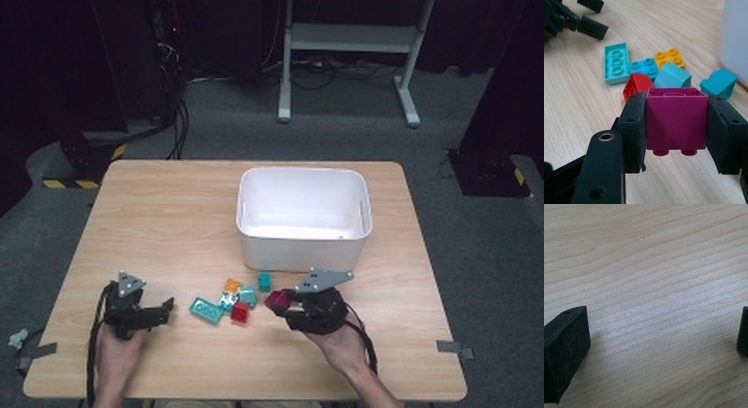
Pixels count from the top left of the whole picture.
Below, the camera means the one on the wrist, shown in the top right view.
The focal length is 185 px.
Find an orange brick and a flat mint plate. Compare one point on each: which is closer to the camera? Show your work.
Orange brick: at (670, 58), depth ≈ 22.0 cm
Flat mint plate: at (616, 62), depth ≈ 24.4 cm
Compare the depths: 22.0 < 24.4
Answer: orange brick
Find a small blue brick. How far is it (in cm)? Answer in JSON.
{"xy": [643, 66], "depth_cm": 21.7}
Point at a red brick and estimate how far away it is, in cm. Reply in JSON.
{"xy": [637, 85], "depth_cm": 18.0}
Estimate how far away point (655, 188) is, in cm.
15.8
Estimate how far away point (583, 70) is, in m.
0.252
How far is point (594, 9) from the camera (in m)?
0.330
